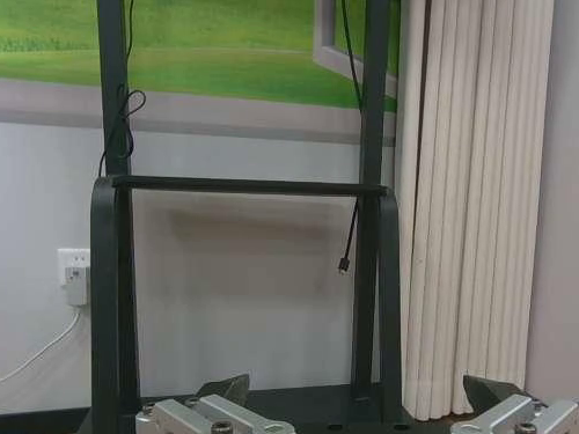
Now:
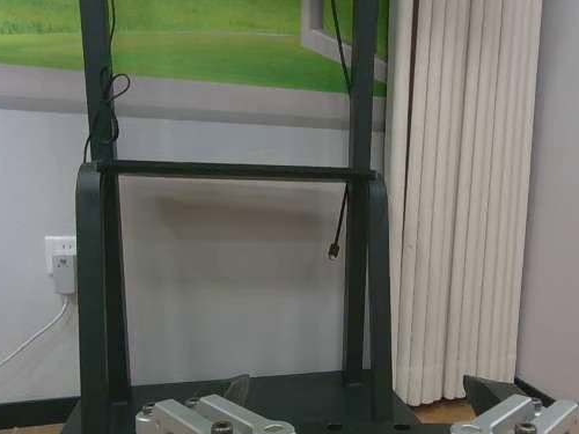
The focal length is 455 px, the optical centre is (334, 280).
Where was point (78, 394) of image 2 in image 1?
[88, 404]
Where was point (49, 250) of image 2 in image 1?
[61, 262]
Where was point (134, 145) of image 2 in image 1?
[148, 159]
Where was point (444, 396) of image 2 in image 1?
[452, 411]
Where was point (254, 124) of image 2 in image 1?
[265, 138]
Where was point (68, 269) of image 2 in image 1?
[81, 280]
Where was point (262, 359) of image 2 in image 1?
[270, 371]
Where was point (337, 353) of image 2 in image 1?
[346, 367]
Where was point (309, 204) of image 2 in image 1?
[319, 217]
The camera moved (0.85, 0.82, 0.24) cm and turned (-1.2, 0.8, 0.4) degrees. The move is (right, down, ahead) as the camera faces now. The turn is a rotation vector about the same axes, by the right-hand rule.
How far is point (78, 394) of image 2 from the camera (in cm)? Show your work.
Match in image 1: (88, 404)
Lens distortion: small
Corrected for the turn = (88, 404) rotated by (1.2, -0.8, -0.4) degrees = (82, 396)
Disparity in x = 82 - 78 = 4 px, too small to triangulate
Depth by eye ~ 102.9 cm
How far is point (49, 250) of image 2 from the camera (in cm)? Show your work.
Match in image 1: (61, 262)
Lens distortion: small
Corrected for the turn = (61, 262) rotated by (1.2, -0.8, -0.4) degrees = (52, 254)
Disparity in y = 254 - 250 = 4 px, too small to triangulate
Depth by eye ~ 95.0 cm
